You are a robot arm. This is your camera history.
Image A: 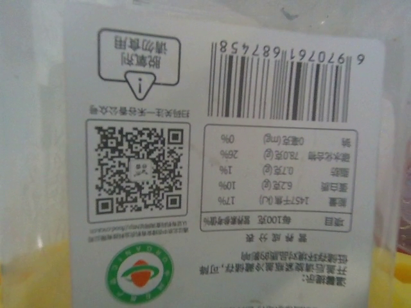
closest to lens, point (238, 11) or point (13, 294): point (13, 294)
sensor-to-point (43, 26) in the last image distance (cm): 9.1
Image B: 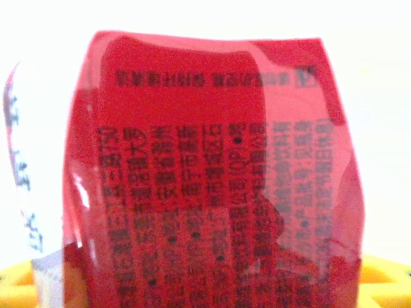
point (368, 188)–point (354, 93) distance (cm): 9.3
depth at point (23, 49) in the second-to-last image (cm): 9.1
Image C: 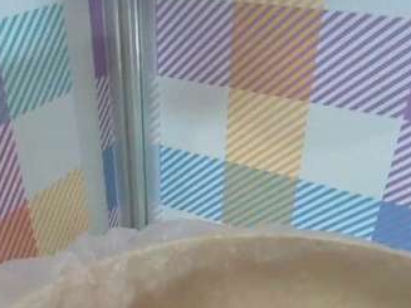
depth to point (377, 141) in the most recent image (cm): 49.4
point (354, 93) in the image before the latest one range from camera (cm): 24.2
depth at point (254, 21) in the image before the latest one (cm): 22.0
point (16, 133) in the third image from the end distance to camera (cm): 9.2
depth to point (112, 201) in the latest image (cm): 63.4
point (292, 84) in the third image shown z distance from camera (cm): 51.2
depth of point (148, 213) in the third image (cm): 65.3
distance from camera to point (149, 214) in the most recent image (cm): 65.5
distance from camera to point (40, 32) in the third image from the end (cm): 9.1
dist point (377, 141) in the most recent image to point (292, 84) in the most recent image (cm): 9.9
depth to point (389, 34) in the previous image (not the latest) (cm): 26.3
